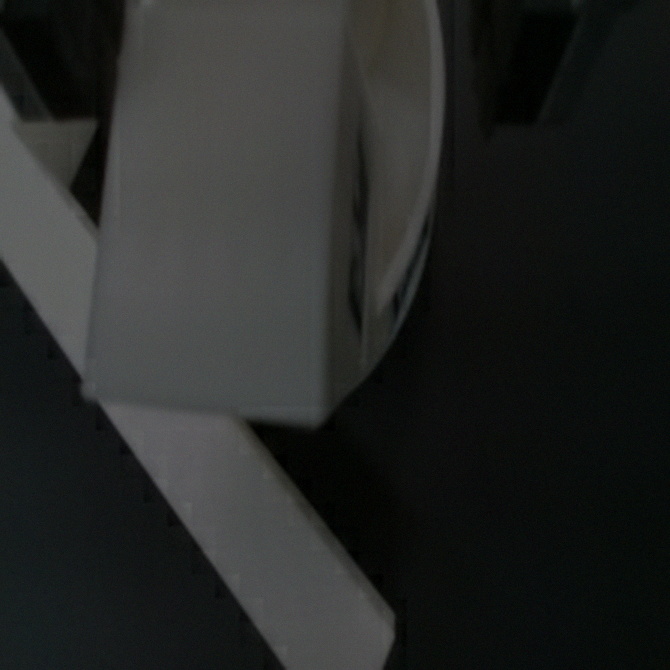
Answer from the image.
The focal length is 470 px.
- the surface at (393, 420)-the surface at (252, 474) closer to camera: the surface at (252, 474)
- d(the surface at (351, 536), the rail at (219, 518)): 4.5 centimetres
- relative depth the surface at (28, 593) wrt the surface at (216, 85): 9.6 centimetres
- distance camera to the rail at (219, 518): 12.9 centimetres
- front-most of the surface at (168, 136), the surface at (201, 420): the surface at (168, 136)
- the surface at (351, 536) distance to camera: 15.3 centimetres
